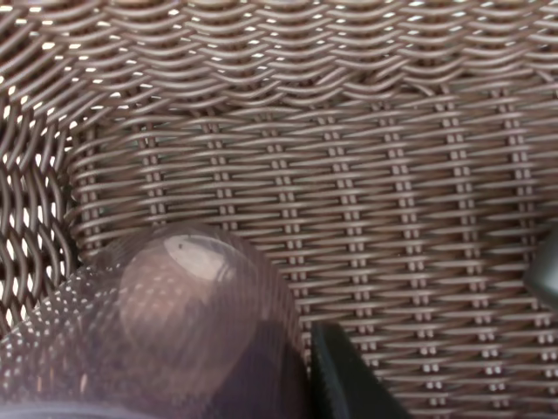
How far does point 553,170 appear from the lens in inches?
8.38

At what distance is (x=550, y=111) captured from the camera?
0.21 m

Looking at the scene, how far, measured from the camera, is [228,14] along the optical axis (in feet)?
0.62

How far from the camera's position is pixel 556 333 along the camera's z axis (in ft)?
0.68

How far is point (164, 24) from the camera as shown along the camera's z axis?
7.52 inches

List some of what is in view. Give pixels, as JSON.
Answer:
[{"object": "mauve cup", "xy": [175, 332]}, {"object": "dark basket", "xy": [393, 219]}]
